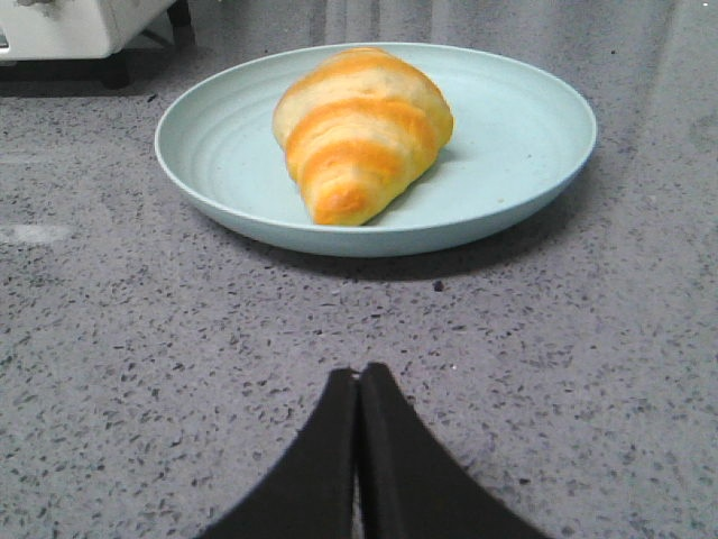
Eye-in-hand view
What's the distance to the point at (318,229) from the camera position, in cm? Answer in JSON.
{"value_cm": 19.2}
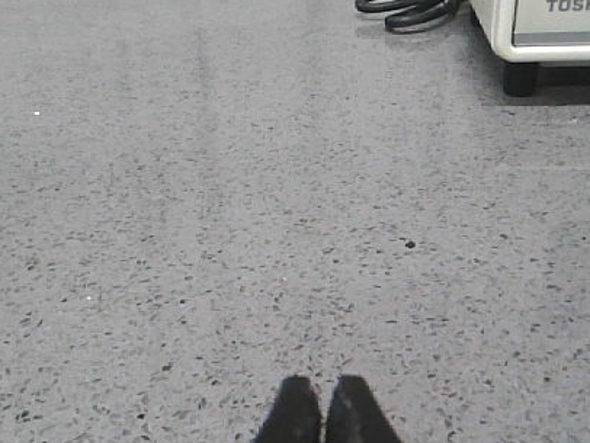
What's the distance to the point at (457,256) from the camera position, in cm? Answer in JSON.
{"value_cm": 25.8}
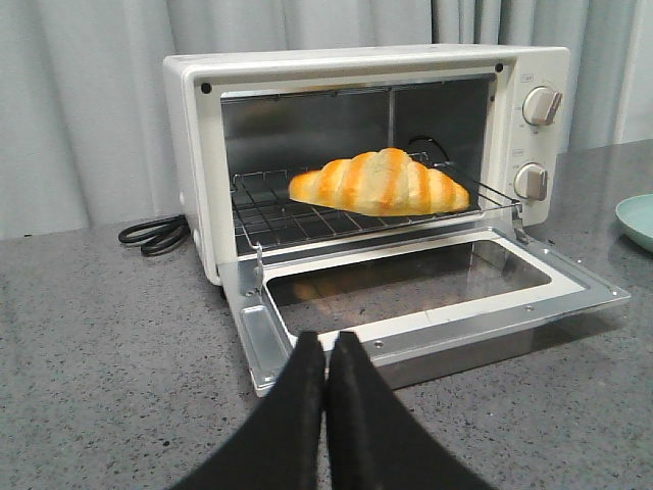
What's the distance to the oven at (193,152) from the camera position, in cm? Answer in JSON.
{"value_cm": 38.3}
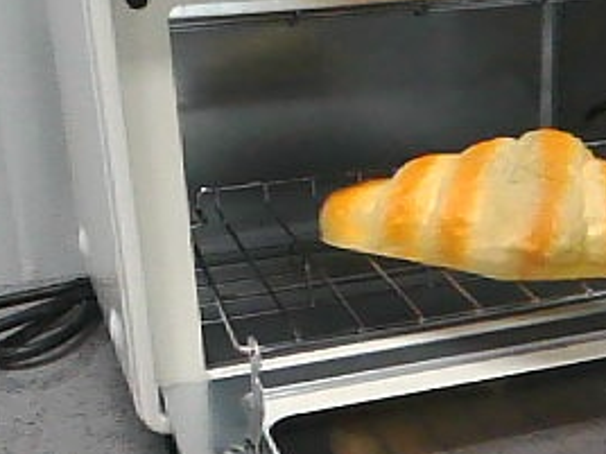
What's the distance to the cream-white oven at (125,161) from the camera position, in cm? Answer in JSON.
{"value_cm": 39.7}
